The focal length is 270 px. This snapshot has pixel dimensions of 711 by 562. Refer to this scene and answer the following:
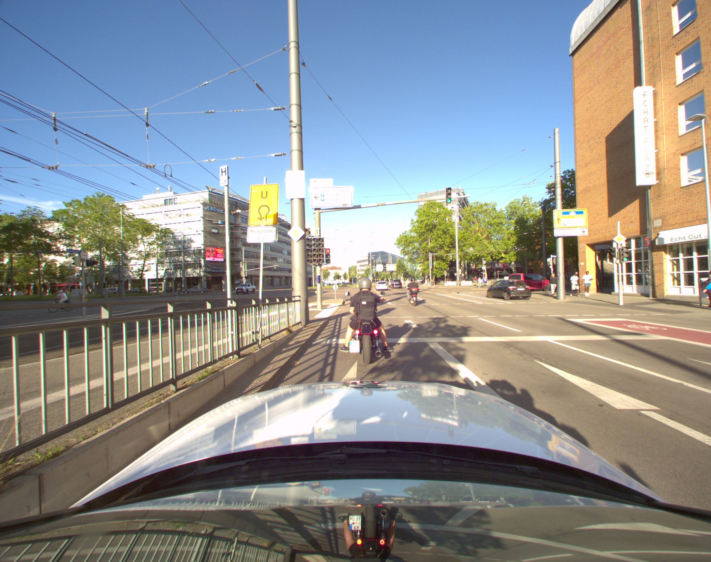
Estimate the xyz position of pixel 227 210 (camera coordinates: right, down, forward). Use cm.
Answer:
(-213, -109, 428)

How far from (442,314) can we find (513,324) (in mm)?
3057

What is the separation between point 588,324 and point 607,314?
131 inches

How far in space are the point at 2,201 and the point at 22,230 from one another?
3196cm

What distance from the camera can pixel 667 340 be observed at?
6.48 meters

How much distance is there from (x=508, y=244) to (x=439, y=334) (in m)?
48.6

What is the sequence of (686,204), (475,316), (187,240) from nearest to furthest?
(475,316) → (686,204) → (187,240)

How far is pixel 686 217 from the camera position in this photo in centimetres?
1428

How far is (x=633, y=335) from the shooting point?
7.04m

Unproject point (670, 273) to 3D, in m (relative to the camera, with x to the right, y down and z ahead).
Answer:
(17.84, -0.32, 15.31)

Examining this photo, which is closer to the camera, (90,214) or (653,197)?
(653,197)

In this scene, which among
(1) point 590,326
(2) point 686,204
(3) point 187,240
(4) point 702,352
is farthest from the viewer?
(3) point 187,240

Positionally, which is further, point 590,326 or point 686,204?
point 686,204

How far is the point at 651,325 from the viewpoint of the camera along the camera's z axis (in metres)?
8.50

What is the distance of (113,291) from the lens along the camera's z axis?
6056 cm

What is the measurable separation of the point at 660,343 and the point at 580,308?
8.20 metres

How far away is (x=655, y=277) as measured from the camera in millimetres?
15902

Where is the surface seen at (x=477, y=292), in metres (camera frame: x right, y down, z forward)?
(12.64, 1.36, 28.61)

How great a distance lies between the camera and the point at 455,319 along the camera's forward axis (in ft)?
33.5

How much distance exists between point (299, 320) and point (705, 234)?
20039mm

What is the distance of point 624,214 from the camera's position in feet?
58.3

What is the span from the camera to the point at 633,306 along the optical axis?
524 inches

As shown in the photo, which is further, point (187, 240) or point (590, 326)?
point (187, 240)
